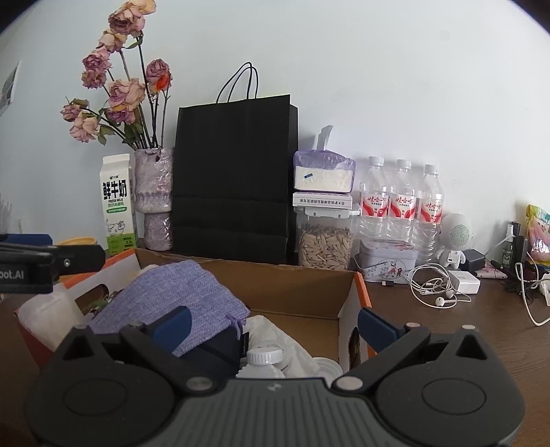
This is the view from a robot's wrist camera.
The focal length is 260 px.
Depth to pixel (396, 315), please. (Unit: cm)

Depth: 32.9 cm.

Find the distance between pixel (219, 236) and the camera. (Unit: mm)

508 mm.

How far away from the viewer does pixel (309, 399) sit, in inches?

It's roughly 2.0 in from the lens.

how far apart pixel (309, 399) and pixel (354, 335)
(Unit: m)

It comes to 0.194 m.

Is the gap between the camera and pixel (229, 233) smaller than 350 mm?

No

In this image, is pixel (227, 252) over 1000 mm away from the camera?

No

